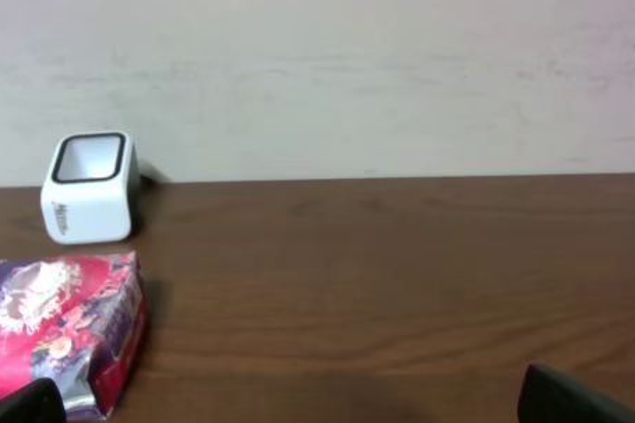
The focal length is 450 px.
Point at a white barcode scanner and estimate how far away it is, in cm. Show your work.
Location: (85, 211)
Edge pixels: (42, 187), (129, 187)
Size in pixels = 129 − 42 = 87 px
Real size ≈ 8.8 cm
Distance = focal length × real size ÷ size in pixels = 450 × 8.8 ÷ 87 = 45.5 cm
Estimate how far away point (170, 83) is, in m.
0.548
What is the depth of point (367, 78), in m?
0.540
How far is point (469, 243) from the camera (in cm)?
45.4
